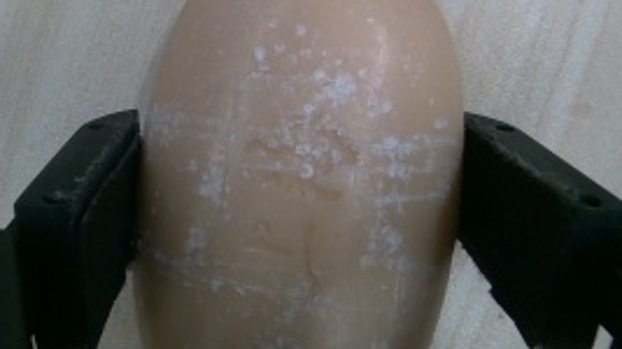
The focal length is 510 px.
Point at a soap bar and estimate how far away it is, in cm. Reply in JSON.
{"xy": [301, 110], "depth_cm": 7.3}
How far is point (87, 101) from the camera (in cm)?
11.4
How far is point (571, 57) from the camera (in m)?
0.106
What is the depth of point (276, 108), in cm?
7.4
